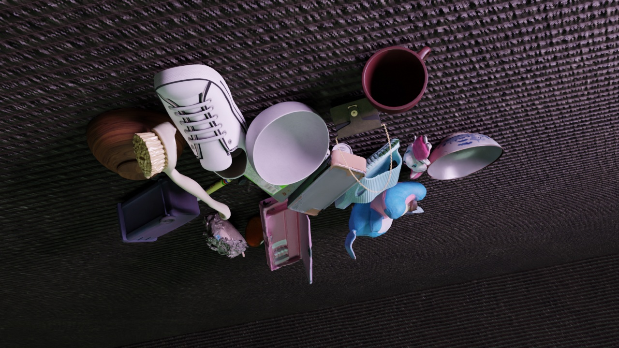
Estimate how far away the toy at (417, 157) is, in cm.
86.3
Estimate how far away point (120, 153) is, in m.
0.652
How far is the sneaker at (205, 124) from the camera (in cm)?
64.4
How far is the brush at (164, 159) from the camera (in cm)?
70.0
